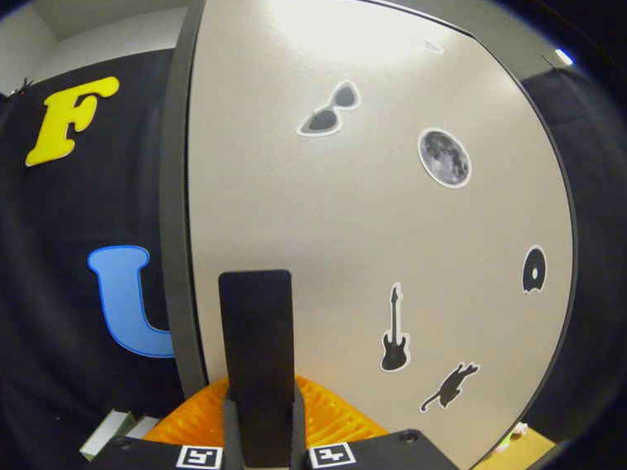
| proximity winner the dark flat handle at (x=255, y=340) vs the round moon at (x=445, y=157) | the dark flat handle |
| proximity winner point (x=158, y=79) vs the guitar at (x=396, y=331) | the guitar at (x=396, y=331) |
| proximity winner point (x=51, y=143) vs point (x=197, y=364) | point (x=197, y=364) |
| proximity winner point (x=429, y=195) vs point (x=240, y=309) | point (x=240, y=309) |
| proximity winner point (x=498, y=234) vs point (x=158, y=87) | point (x=498, y=234) |
